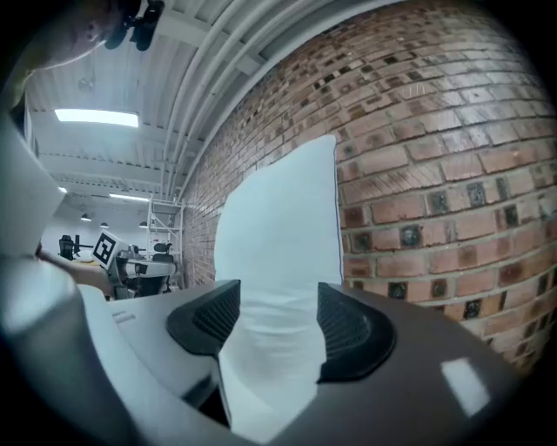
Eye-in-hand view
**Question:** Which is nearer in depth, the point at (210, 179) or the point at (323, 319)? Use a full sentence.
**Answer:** Between the point at (210, 179) and the point at (323, 319), the lens is nearest to the point at (323, 319).

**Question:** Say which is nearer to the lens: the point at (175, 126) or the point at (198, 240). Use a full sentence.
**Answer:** Checking the point at (175, 126) against the point at (198, 240), the one with less depth is the point at (198, 240).

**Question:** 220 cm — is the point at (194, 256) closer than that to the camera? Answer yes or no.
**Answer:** Yes

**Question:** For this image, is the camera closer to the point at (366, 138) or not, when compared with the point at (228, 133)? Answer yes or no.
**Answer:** Yes

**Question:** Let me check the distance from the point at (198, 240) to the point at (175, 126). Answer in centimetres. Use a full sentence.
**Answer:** A string stretched from the point at (198, 240) to the point at (175, 126) would measure 183.2 cm.

